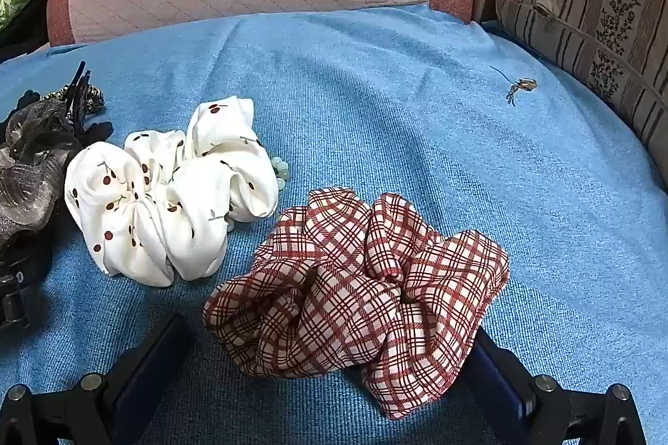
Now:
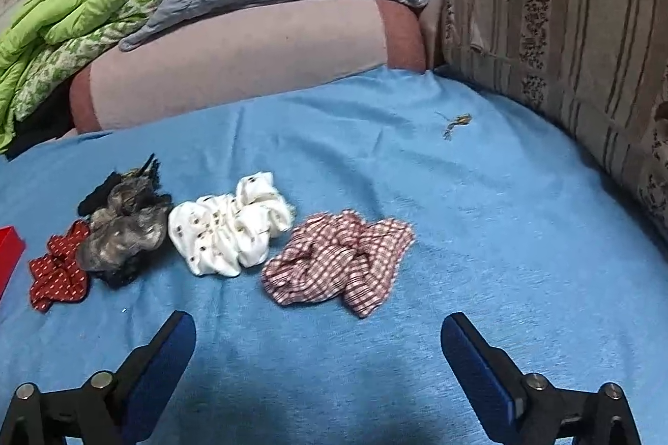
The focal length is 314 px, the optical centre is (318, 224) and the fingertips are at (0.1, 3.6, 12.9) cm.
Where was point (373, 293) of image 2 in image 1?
[424, 389]
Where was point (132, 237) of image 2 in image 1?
[4, 206]
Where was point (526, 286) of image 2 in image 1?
[618, 360]
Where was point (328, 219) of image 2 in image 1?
[351, 208]
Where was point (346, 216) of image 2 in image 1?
[388, 209]
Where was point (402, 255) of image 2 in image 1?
[484, 312]
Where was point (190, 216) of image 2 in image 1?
[95, 171]
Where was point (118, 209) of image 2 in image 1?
[12, 151]
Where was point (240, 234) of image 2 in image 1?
[173, 217]
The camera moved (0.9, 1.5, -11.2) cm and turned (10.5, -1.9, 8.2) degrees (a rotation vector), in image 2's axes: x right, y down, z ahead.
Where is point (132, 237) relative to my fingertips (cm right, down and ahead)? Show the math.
In image 1: (4, 206)
Lens distortion: too large to triangulate
Depth ≈ 19.4 cm
Right of the camera ≈ -13.2 cm
Down from the camera ≈ 0.9 cm
From the fingertips = (right, down, depth) − fingertips = (-13.2, 0.9, 19.4) − (0.1, 3.6, 12.9) = (-13.3, -2.7, 6.5) cm
Between the fingers? no
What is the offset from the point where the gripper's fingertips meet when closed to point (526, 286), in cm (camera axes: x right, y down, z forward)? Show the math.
In image 1: (618, 360)
Lens distortion: too large to triangulate
Depth ≈ 18.3 cm
Right of the camera ≈ 14.7 cm
Down from the camera ≈ 4.3 cm
From the fingertips = (right, down, depth) − fingertips = (14.7, 4.3, 18.3) − (0.1, 3.6, 12.9) = (14.6, 0.7, 5.4) cm
Between the fingers? no
